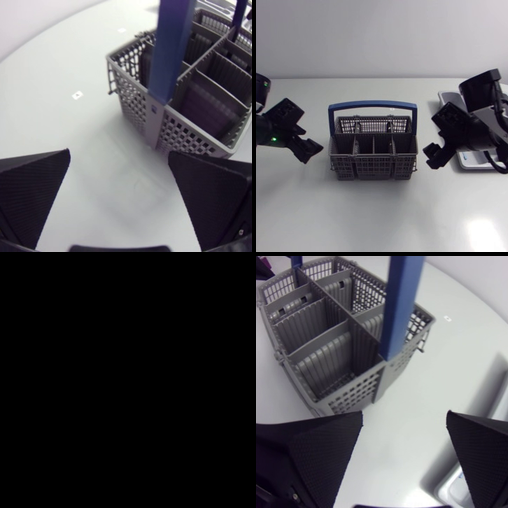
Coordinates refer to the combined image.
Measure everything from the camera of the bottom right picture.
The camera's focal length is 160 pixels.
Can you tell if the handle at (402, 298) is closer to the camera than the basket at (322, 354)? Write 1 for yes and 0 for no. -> 1
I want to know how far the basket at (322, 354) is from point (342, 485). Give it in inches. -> 6.6 in
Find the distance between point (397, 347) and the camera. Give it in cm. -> 13.3 cm
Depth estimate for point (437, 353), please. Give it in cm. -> 29.0 cm
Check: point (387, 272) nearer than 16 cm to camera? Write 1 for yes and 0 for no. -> 0
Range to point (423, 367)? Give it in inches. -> 10.6 in
